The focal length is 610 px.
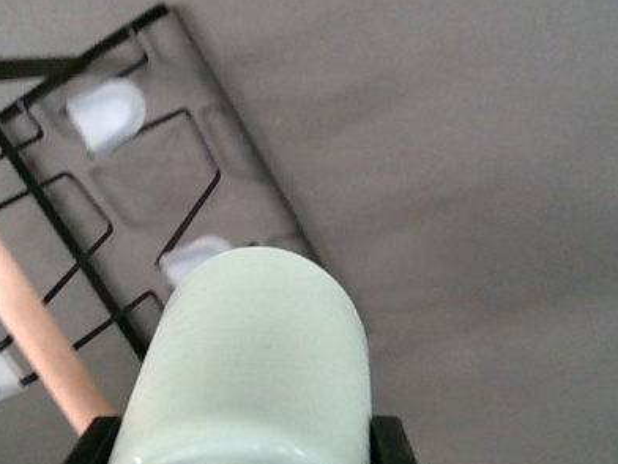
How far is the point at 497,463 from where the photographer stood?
41.2cm

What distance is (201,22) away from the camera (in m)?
0.340

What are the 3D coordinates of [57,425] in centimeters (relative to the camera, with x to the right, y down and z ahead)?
(-17.4, 13.4, 41.0)

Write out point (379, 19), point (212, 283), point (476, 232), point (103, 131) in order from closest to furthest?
point (212, 283), point (103, 131), point (379, 19), point (476, 232)

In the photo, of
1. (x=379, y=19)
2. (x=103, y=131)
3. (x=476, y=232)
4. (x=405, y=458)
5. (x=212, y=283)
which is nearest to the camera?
(x=405, y=458)

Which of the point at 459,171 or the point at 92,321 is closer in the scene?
the point at 459,171

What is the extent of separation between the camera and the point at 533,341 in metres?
0.388

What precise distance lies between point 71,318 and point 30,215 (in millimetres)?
71

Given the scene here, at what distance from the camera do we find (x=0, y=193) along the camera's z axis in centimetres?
36.7

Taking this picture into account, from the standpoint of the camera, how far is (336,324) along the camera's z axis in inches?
6.73

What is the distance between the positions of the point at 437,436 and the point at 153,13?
31.7 centimetres

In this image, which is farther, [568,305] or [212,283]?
[568,305]

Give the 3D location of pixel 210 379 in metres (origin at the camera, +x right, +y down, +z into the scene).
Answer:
(-0.021, 0.032, 0.131)

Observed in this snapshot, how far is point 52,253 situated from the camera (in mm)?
377

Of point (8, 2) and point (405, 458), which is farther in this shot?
point (8, 2)

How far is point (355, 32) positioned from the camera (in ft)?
1.117

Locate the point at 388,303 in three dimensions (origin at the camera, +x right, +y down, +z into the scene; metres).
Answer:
(0.049, 0.045, 0.383)

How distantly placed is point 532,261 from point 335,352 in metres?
0.252

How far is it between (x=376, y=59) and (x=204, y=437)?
27.2 centimetres

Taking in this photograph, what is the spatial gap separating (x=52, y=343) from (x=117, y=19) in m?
0.212

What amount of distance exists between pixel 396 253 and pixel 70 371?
22.0 cm

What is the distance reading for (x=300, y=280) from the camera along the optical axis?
0.596 ft

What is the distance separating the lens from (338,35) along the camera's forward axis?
0.341 metres
